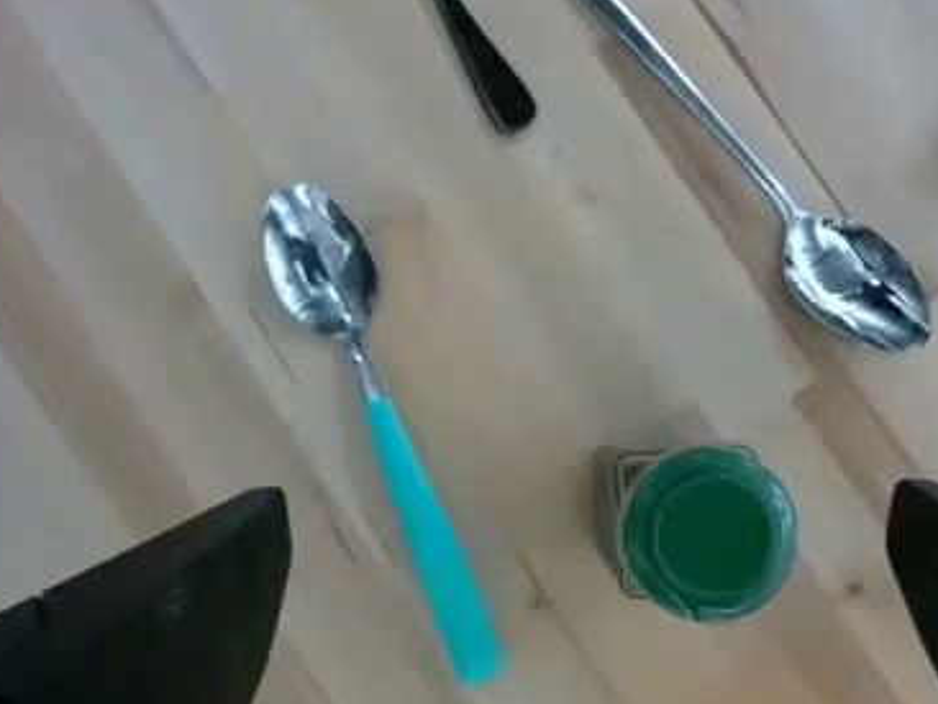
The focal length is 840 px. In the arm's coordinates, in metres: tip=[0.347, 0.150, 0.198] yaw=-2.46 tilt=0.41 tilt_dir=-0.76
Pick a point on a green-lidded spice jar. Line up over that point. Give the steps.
Green-lidded spice jar: at (698, 518)
Spot straight below the gripper: (591, 464)
Gap right in the picture ≈ 0.025 m
Gap up in the picture ≈ -0.009 m
Picture right, in the arm's axes = (cos(yaw), sin(yaw)) = (cos(-2.46), sin(-2.46)) = (-0.777, -0.630)
Picture up, in the arm's axes = (-sin(yaw), cos(yaw)) = (0.630, -0.777)
Move = gap right × picture right + gap up × picture up = 0.025 × (-0.777, -0.630) + (-0.009) × (0.630, -0.777) = (-0.025, -0.009) m
Goal = tip + move = (0.347, 0.150) + (-0.025, -0.009) = (0.322, 0.141) m
Distance to move = √((-0.025)² + (-0.009)²) = 0.027 m
Lined up to begin with (within 0.02 m)? 0.027 ≥ 0.02, so no
